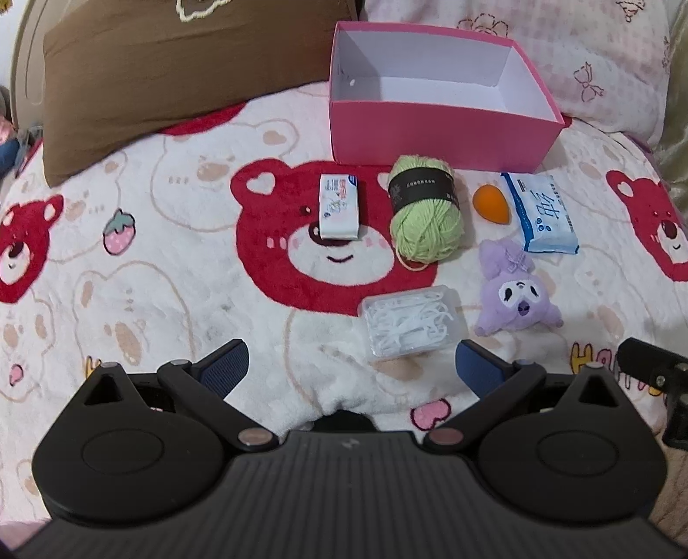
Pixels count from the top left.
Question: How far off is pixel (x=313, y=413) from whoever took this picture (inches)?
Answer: About 11.1 in

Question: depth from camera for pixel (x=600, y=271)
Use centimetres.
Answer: About 32.5 cm

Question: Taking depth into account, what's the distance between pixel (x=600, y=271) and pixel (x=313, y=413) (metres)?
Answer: About 0.387 m

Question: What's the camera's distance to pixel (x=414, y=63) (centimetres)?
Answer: About 43.0 cm

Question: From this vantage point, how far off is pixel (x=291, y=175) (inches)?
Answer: About 15.6 in

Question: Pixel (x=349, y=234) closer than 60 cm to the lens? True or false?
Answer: True

